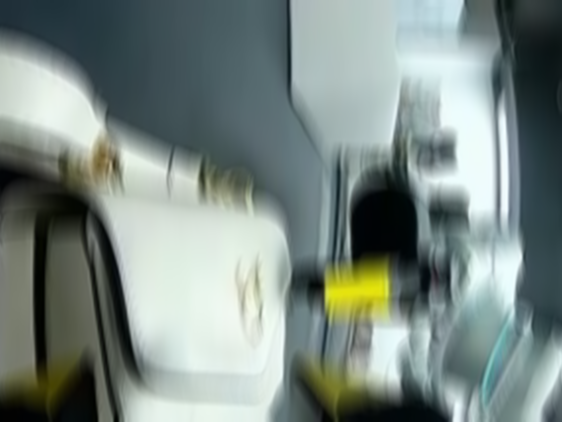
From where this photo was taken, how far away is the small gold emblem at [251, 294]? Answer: Roughly 20.4 cm.
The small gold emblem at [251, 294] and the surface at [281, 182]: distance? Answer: Just about 31.3 cm.
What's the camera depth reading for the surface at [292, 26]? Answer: 56.4 cm from the camera.
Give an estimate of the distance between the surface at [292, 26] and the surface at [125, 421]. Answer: I get 56.8 cm.
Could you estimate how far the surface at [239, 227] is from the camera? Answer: The depth is 20.4 cm.
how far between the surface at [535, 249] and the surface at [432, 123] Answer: My estimate is 221.6 cm.
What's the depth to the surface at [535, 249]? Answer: It's 474.3 cm away.
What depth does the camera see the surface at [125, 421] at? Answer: About 10.3 cm from the camera.
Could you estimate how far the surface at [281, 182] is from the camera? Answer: Roughly 50.7 cm from the viewpoint.
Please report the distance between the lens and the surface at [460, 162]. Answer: The surface at [460, 162] sits about 552.8 cm away.
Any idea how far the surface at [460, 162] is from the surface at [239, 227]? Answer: They're about 596.2 cm apart.
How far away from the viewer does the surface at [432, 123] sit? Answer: 554.5 cm or so.
